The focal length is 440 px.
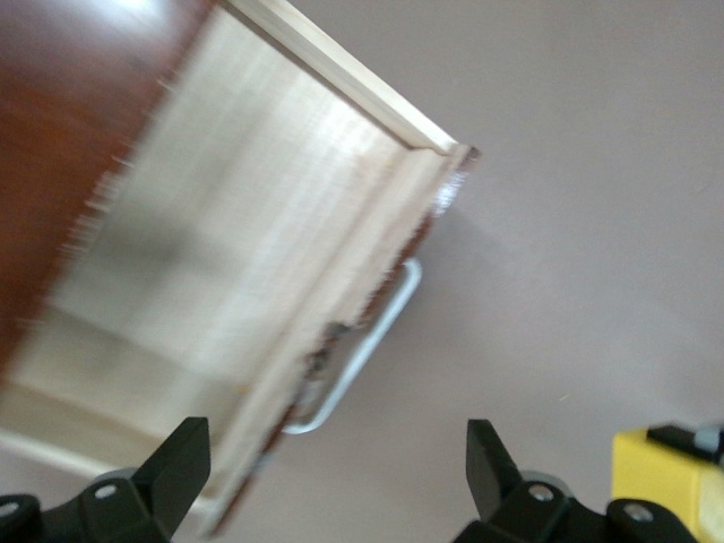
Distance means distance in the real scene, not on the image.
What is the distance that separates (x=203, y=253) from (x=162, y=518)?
26.3 centimetres

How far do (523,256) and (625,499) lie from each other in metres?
0.427

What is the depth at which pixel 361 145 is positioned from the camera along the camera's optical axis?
355mm

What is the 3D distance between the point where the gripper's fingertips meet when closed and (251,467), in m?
0.175

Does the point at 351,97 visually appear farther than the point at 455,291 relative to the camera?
No

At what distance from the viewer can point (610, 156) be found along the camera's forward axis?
494 mm

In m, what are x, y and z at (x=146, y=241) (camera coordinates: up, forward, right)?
(0.028, 0.345, -0.173)

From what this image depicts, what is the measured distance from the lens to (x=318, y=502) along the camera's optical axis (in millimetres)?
531

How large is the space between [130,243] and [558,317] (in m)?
0.465

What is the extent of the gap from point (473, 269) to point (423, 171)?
0.212 m

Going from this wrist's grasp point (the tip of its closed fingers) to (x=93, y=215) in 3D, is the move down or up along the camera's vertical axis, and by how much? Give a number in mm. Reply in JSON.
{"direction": "up", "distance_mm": 94}

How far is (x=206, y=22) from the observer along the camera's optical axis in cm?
21.2

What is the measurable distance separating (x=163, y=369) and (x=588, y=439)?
53.6 centimetres

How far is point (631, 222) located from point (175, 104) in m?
0.502

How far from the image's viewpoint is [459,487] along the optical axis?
0.563 m

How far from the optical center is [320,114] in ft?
1.132

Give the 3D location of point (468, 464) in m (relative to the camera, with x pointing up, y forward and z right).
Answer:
(-0.065, 0.151, 0.036)

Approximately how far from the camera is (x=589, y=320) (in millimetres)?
540

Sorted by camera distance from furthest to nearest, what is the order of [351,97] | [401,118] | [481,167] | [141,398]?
1. [481,167]
2. [141,398]
3. [351,97]
4. [401,118]

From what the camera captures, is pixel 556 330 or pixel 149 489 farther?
pixel 556 330

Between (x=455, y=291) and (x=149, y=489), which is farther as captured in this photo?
(x=455, y=291)

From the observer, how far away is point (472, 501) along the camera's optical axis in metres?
0.572

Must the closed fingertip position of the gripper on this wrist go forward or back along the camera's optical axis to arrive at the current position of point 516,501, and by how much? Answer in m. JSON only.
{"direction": "back", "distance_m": 0.061}

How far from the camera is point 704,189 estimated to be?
52.6cm

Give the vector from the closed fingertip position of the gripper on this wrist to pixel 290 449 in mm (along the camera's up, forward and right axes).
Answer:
(-139, 344, -77)

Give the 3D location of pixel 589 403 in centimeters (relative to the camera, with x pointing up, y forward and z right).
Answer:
(-16.6, 56.9, 29.3)

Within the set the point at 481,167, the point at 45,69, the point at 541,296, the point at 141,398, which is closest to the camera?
the point at 45,69
